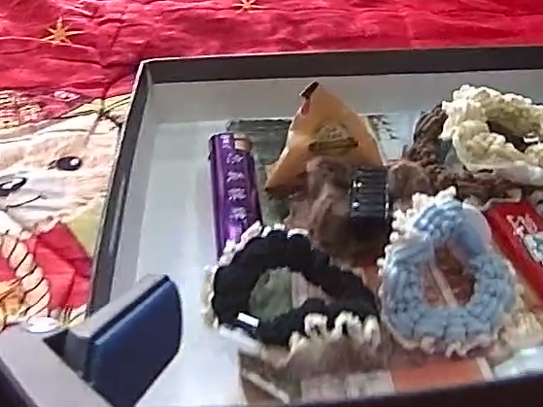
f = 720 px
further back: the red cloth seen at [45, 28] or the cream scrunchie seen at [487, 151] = The red cloth.
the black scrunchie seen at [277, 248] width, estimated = 5.3 centimeters.
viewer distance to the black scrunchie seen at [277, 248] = 27.5 centimeters.
